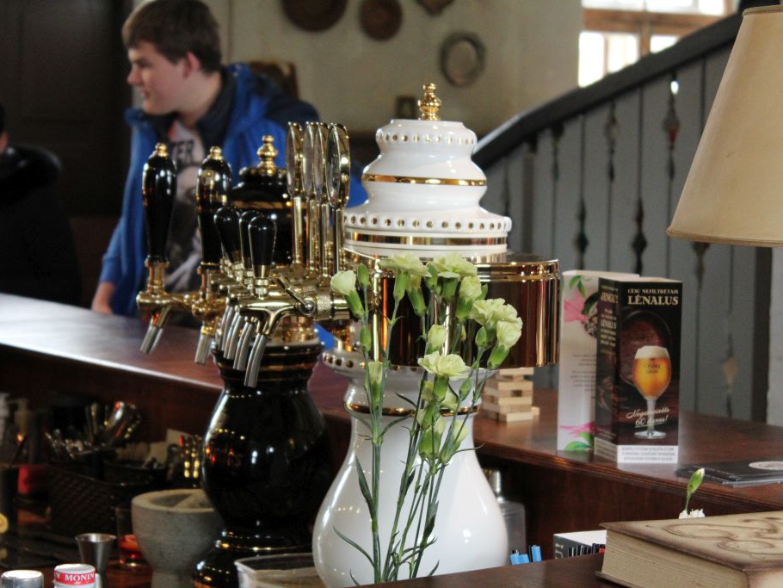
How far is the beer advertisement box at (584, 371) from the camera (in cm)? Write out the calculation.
Edges: (599, 271), (588, 452)
Physical size ≈ 19.4 cm
Apparent size = √((599 − 588)² + (452 − 271)²) = 181 px
Focal length ≈ 2560 px
Depth = focal length × physical size / apparent size = 2560 × 19.4 / 181 = 274.4 cm
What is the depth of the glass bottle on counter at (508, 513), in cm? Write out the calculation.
Edges: (498, 468), (523, 552)
Physical size ≈ 9.4 cm
Apparent size = √((523 − 498)² + (552 − 468)²) = 88 px
Depth = focal length × physical size / apparent size = 2560 × 9.4 / 88 = 273.5 cm
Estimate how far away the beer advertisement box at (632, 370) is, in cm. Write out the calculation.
Edges: (639, 276), (633, 463)
Physical size ≈ 19.5 cm
Apparent size = √((639 − 633)² + (463 − 276)²) = 187 px
Depth = focal length × physical size / apparent size = 2560 × 19.5 / 187 = 267.0 cm
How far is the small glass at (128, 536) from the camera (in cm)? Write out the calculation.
Edges: (117, 506), (134, 568)
Physical size ≈ 7.4 cm
Apparent size = √((134 − 117)² + (568 − 506)²) = 64 px
Depth = focal length × physical size / apparent size = 2560 × 7.4 / 64 = 296.0 cm
